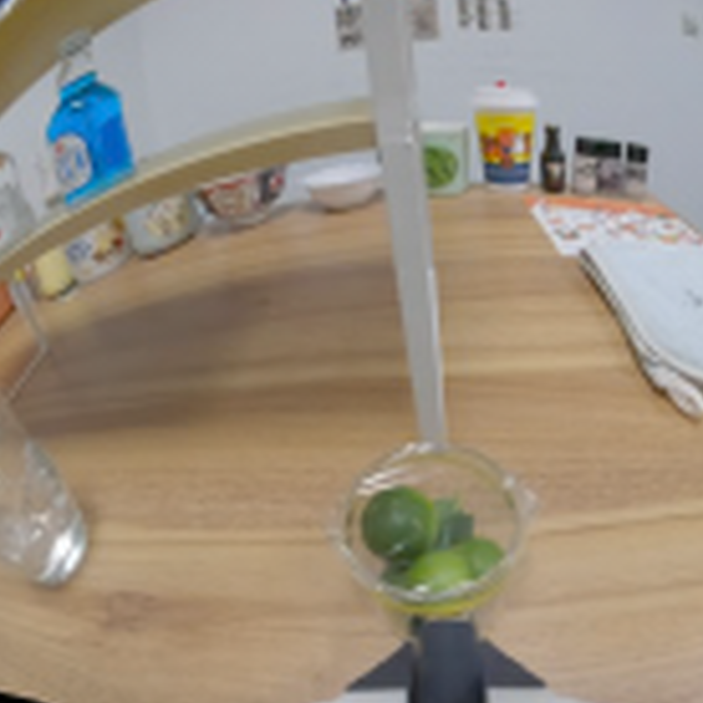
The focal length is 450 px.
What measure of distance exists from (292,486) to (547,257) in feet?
1.00

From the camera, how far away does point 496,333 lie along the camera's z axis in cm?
29.0

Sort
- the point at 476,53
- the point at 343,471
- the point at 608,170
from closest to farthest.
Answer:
1. the point at 343,471
2. the point at 608,170
3. the point at 476,53

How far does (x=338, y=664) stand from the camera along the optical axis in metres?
0.14

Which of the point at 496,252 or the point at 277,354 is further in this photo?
the point at 496,252

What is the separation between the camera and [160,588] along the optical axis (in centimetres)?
18.3

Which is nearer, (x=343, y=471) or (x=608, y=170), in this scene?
(x=343, y=471)

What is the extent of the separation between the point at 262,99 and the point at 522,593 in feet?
6.72

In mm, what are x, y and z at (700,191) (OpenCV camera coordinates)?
(1633, -908, 1591)

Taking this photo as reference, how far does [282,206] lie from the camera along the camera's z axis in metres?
0.65

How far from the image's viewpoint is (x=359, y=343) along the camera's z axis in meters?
0.31

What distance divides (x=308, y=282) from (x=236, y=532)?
0.829 feet

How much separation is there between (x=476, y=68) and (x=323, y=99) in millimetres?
640

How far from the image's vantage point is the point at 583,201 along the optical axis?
0.50 metres

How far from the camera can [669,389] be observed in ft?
0.68

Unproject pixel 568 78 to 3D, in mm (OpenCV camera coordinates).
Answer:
(823, -1226, 1464)

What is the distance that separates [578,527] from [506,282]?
8.93 inches

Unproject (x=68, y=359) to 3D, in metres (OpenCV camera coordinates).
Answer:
(-0.317, -0.008, 0.420)

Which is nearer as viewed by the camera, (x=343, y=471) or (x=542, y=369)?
(x=343, y=471)

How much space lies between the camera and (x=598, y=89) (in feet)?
4.78

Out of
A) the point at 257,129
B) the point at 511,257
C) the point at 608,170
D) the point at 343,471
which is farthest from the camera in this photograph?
the point at 608,170

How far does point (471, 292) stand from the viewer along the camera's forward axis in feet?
1.11

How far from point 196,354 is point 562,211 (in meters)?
0.43
